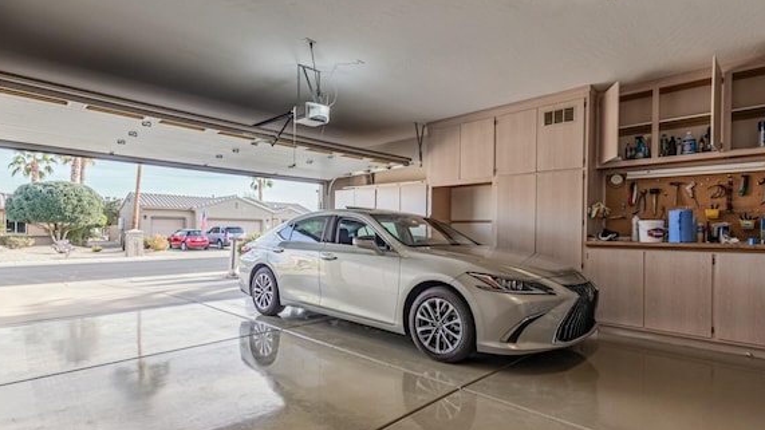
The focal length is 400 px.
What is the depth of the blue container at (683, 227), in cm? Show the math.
Endpoints: (681, 208), (681, 242)
Actual size ≈ 35.1 cm
Size in pixels = 242 - 208 = 34 px
Depth = focal length × actual size / size in pixels = 400 × 35.1 / 34 = 412.9 cm
